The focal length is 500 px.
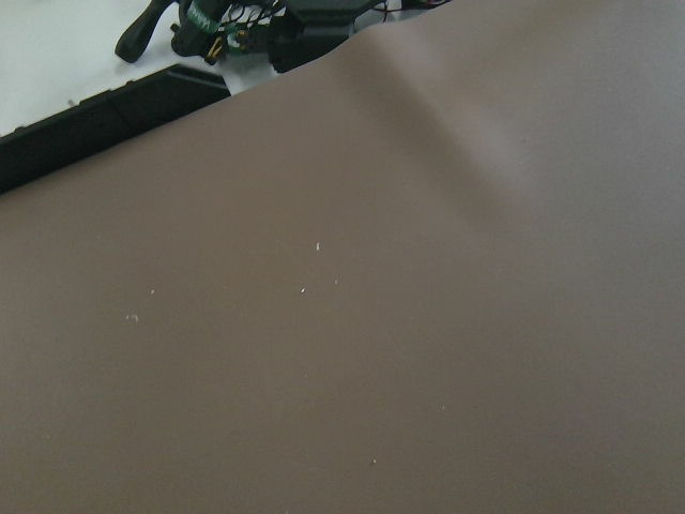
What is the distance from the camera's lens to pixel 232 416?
37.4 cm

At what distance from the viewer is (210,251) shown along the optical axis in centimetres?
44.0

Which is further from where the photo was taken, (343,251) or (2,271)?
(2,271)

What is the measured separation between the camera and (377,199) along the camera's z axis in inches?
17.24

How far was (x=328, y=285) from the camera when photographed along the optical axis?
0.409 metres

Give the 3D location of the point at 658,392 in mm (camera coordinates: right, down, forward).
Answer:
(215, 90, 338)

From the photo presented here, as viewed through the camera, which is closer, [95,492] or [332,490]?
[332,490]

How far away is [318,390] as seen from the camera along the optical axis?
373mm

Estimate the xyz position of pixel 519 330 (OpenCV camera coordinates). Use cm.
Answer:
(13.1, 5.2, 37.0)

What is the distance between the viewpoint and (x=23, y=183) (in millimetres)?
492

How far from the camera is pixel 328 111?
0.490m

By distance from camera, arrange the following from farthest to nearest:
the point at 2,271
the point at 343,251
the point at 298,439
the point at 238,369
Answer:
the point at 2,271, the point at 343,251, the point at 238,369, the point at 298,439

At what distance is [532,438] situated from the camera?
1.109ft

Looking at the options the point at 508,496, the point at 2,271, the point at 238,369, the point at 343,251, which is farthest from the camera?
the point at 2,271

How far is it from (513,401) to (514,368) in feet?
0.075

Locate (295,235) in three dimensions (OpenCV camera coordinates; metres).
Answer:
(-0.041, -0.022, 0.434)

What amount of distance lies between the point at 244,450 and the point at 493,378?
18.8 cm

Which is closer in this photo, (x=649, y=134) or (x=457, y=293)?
(x=457, y=293)

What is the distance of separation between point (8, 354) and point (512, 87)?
511mm

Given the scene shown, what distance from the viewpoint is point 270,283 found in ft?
1.371

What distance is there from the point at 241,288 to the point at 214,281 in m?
0.026

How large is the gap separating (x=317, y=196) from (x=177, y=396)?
204mm

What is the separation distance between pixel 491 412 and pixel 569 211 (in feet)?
0.580
